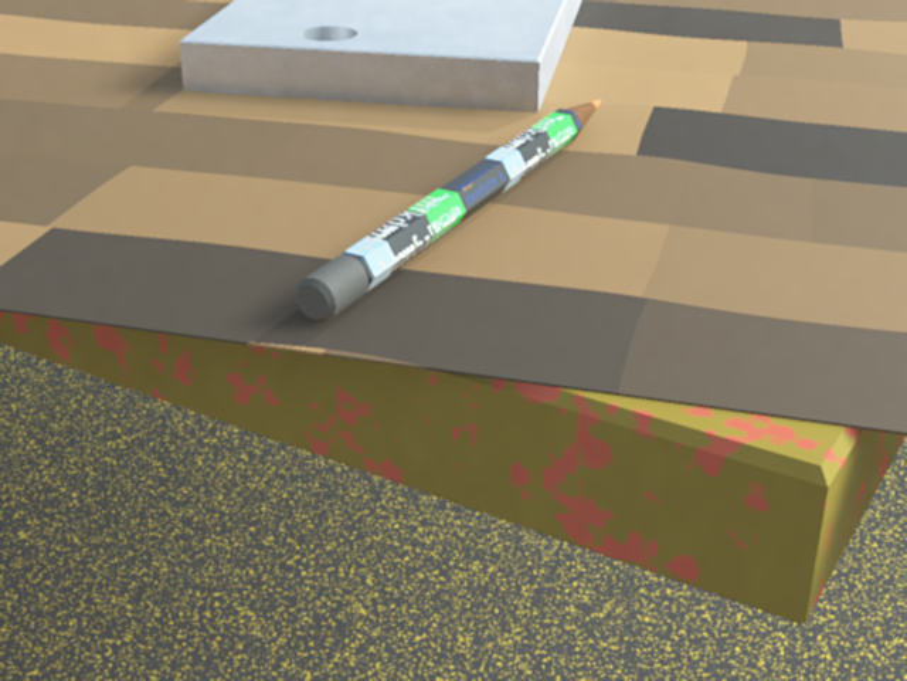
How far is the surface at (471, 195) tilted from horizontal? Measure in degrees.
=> 60 deg
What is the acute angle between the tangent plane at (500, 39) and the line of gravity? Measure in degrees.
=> 90 deg
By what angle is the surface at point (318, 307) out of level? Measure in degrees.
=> 90 deg
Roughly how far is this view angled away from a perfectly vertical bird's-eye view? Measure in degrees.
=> 62 deg
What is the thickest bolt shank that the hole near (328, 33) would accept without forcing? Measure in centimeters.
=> 1.6 cm
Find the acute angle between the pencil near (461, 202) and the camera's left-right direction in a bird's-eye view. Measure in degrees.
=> 62 deg
